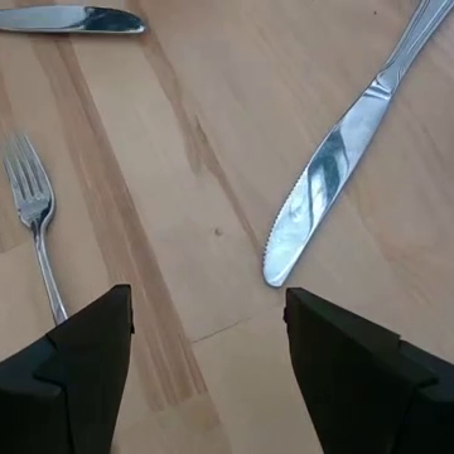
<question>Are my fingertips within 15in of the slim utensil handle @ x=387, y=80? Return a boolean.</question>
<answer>True</answer>
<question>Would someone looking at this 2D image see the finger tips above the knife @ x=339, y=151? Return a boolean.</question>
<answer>False</answer>
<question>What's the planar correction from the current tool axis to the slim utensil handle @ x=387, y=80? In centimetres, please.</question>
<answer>Right: 9.4cm / up: 5.4cm</answer>
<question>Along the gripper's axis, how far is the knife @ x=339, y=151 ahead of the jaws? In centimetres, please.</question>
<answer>Approximately 9.6cm</answer>
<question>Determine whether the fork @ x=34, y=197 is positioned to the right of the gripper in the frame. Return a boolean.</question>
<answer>False</answer>
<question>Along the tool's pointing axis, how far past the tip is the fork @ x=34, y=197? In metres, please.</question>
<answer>Approximately 0.109m</answer>
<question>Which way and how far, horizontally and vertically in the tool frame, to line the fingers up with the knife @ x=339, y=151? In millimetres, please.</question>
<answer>Right: 68mm / up: 22mm</answer>
